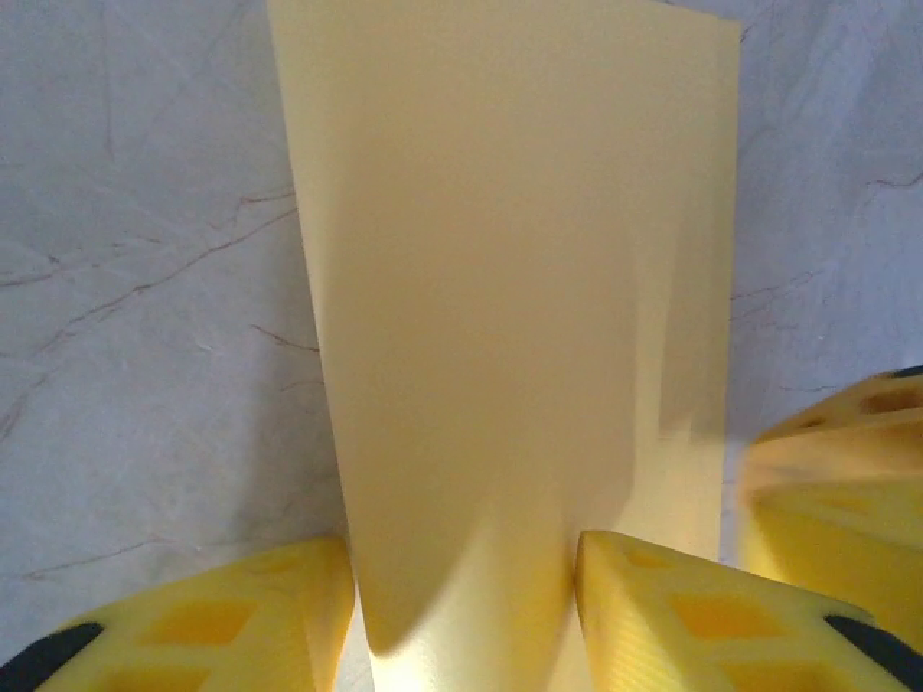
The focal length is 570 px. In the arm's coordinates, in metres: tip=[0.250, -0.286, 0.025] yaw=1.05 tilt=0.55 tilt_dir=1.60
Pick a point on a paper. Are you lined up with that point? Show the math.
Paper: pixel (514, 166)
Going straight down, the gripper lands at: (449, 552)
Error right in the picture: about 0.013 m
Error up in the picture: about 0.064 m
Picture right, in the arm's axes = (cos(yaw), sin(yaw)) = (cos(1.05), sin(1.05)) = (0.498, 0.867)
Picture up, in the arm's axes = (-sin(yaw), cos(yaw)) = (-0.867, 0.498)
Move = error right * picture right + error up * picture up = 0.013 * (0.498, 0.867) + 0.064 * (-0.867, 0.498) = (-0.049, 0.043) m
Target = tip + move = (0.250, -0.286) + (-0.049, 0.043) = (0.201, -0.243) m
Length of the move = sqrt((-0.049)^2 + 0.043^2) = 0.065 m
Lined up (within 0.02 m)? 0.065 >= 0.02, so no
